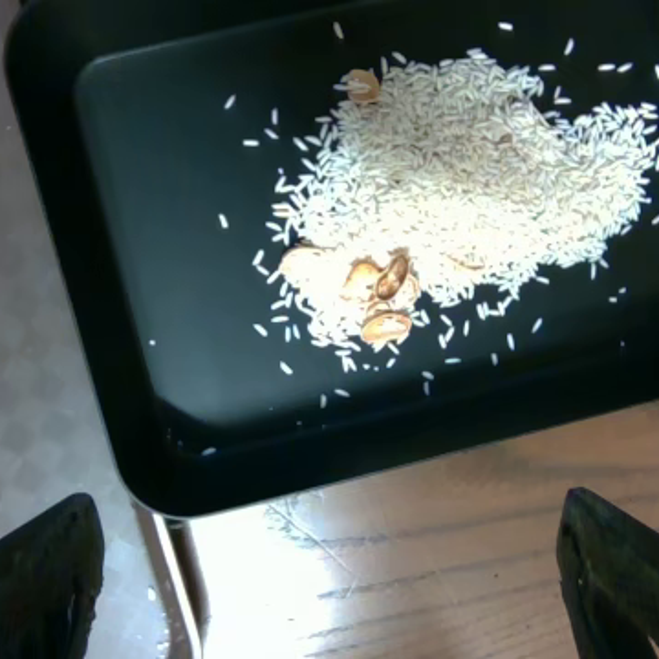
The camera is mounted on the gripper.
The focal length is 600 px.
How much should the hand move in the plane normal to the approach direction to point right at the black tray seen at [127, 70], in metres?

left: 0.076 m / up: 0.066 m

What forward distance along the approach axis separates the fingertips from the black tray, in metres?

0.181 m

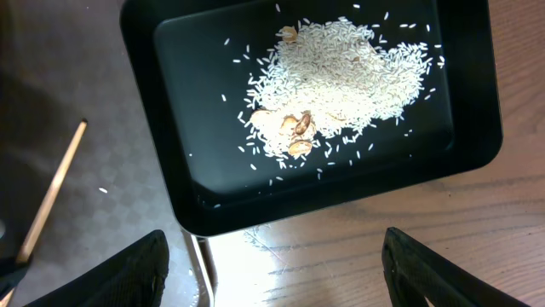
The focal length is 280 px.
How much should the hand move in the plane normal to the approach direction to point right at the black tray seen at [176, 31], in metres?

left: 0.079 m / up: 0.068 m

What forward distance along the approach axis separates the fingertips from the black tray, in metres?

0.179 m

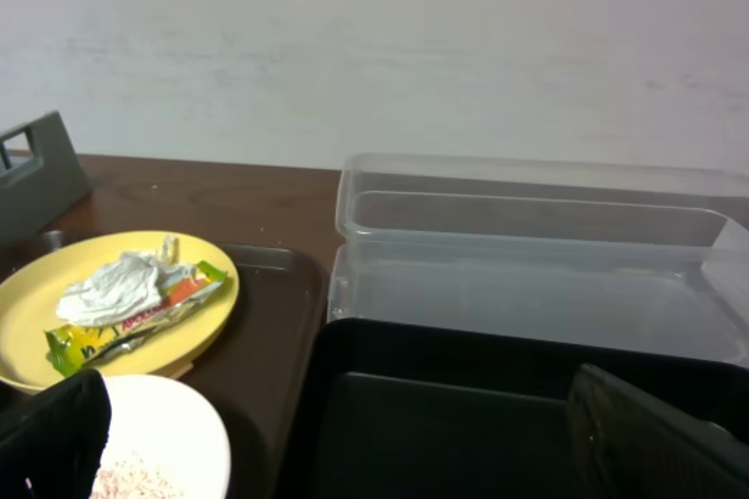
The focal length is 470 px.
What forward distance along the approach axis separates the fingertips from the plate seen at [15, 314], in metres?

0.221 m

